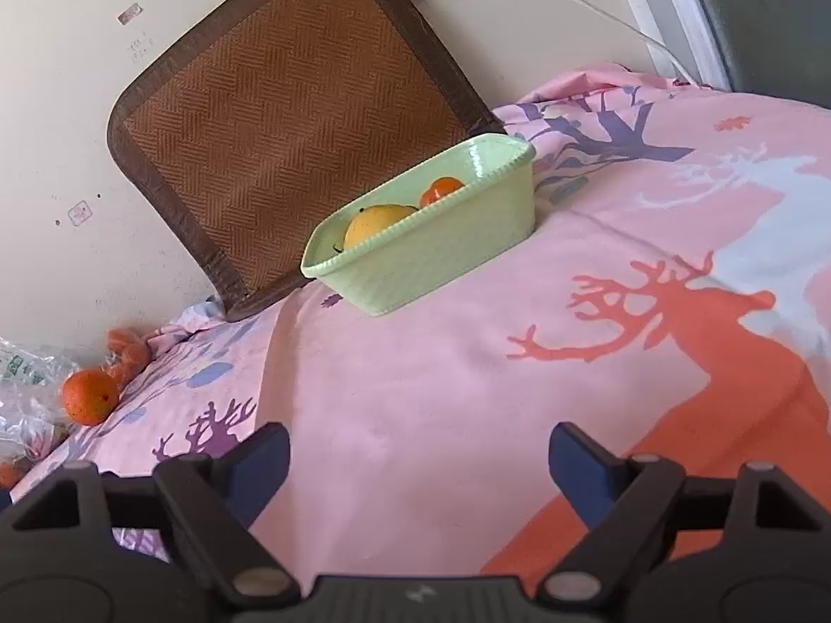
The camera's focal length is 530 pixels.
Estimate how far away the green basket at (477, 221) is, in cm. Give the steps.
Physical size ≈ 14.9 cm
Edges: (324, 282), (531, 170)
Size in pixels = √((531 - 324)² + (282 - 170)²) = 235 px
Distance from the camera = focal length · physical size / size in pixels = 530 · 14.9 / 235 = 33.6 cm
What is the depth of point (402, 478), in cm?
21.3
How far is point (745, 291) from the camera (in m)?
0.193
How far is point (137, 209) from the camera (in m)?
0.595
